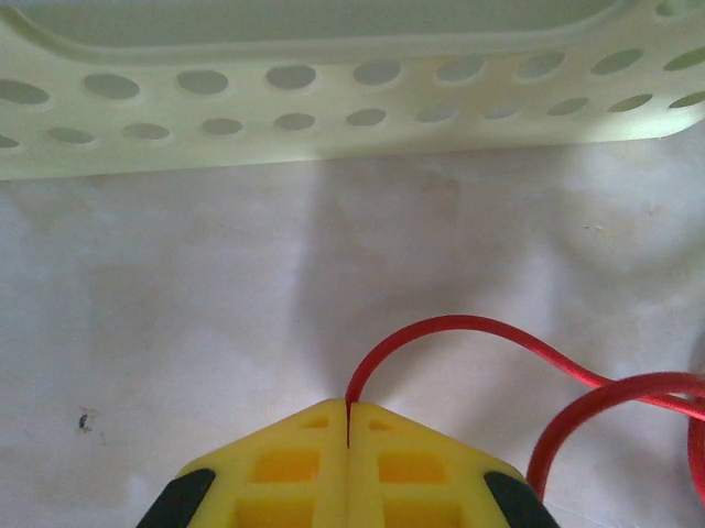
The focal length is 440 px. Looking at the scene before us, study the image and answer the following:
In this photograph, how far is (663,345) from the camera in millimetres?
107

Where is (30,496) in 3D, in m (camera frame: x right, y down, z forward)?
(-0.067, 0.048, 0.091)

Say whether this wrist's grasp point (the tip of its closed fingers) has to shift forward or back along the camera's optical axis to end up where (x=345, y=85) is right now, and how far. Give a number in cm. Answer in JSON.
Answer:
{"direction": "back", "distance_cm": 1.9}

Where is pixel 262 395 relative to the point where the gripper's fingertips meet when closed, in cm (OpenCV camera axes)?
(-2.0, -0.5, 0.5)

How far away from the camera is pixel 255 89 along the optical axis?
0.074 metres

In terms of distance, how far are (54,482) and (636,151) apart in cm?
16.4

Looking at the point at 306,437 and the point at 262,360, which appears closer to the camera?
the point at 306,437

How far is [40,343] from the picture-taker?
9.7 centimetres

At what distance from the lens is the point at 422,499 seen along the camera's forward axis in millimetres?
59

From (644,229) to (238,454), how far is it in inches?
4.47

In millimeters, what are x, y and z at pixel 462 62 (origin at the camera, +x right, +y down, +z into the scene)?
(19, -34, 71)

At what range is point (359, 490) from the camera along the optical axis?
60 mm

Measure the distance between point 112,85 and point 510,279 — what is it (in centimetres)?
9.3

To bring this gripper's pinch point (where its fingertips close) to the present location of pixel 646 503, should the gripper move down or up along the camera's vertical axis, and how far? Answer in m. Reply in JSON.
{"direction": "down", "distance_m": 0.020}

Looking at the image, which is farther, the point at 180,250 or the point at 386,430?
the point at 180,250

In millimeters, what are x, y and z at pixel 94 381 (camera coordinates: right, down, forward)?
(-56, 25, 96)

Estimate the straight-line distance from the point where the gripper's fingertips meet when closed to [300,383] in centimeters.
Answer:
1.5

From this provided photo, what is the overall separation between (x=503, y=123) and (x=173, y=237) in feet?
0.267

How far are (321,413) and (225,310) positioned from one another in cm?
3.4

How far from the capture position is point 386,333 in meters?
0.103

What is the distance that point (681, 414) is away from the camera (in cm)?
10.4

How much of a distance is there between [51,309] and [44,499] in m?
0.041

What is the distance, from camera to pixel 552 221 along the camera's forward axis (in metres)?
0.112

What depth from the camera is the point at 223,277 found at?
0.338ft
